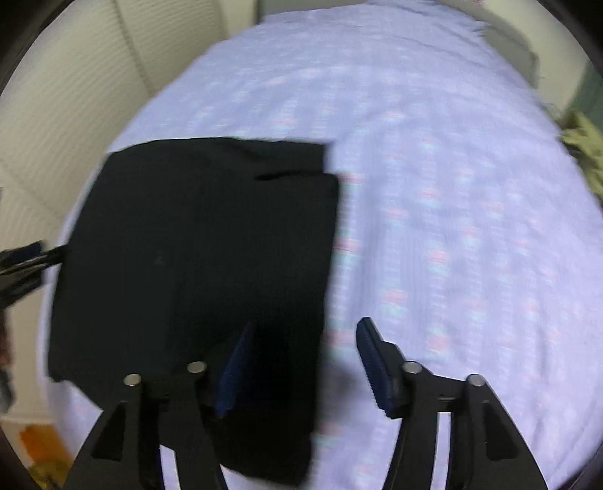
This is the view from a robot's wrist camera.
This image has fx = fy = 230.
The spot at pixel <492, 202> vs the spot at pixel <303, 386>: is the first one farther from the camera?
Yes

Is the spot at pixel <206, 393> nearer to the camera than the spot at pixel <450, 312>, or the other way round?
spot at pixel <206, 393>

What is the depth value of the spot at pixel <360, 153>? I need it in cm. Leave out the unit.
25.4

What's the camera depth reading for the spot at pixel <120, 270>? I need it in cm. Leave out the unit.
16.1

